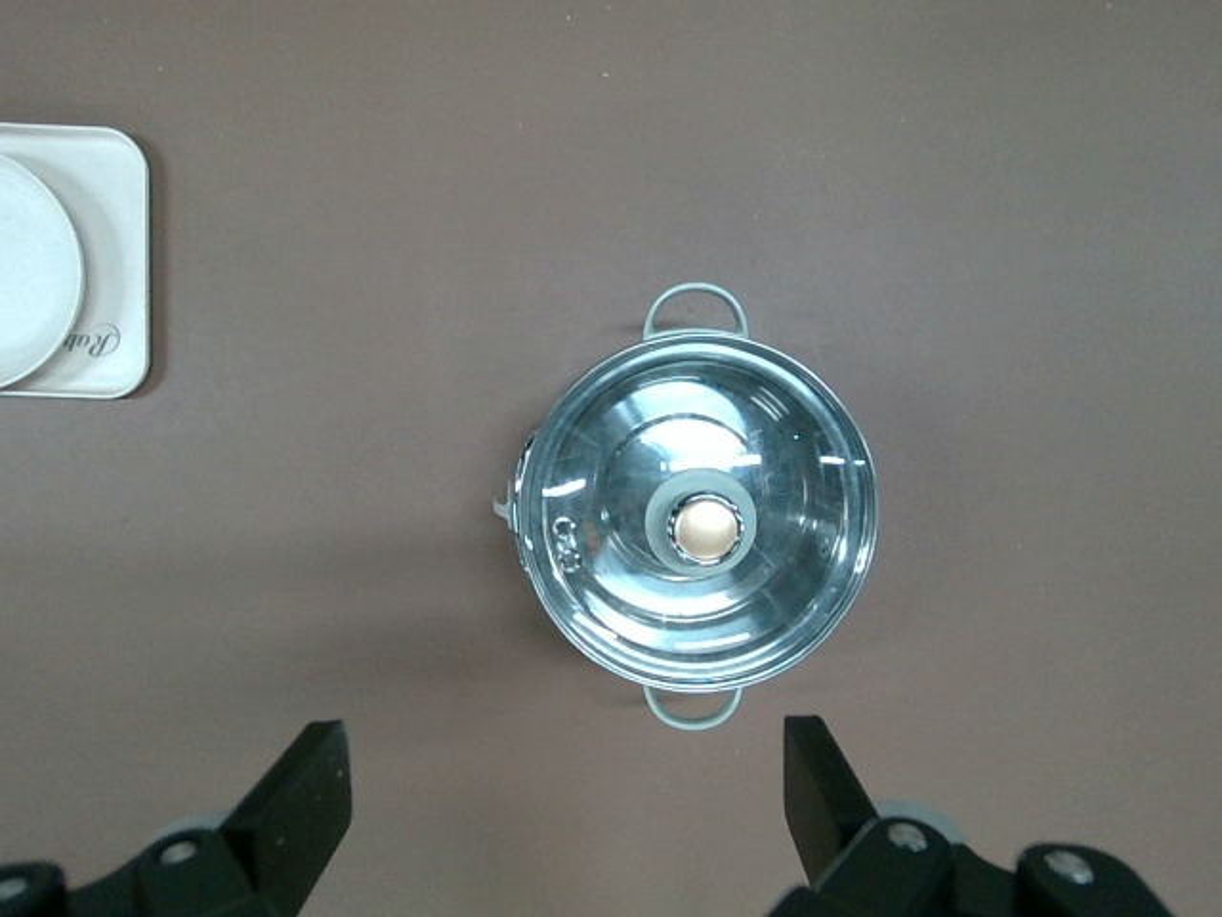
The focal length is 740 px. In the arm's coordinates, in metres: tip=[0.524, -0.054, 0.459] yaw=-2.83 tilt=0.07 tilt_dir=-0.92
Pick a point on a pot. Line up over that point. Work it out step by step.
Pot: at (690, 507)
Going straight down, the gripper lands at: (609, 512)
Error right in the image ≈ 0.052 m
Error up in the image ≈ 0.017 m
Image right, in the arm's axes = (cos(yaw), sin(yaw)) = (cos(-2.83), sin(-2.83)) = (-0.952, -0.307)
Image up, in the arm's axes = (-sin(yaw), cos(yaw)) = (0.307, -0.952)
Move = error right · image right + error up · image up = 0.052 · (-0.952, -0.307) + 0.017 · (0.307, -0.952) = (-0.044, -0.032) m
New position = tip + move = (0.524, -0.054) + (-0.044, -0.032) = (0.480, -0.086) m
Distance to move = √((-0.044)² + (-0.032)²) = 0.054 m
Lined up before moving (within 0.02 m)? 0.054 ≥ 0.02, so no
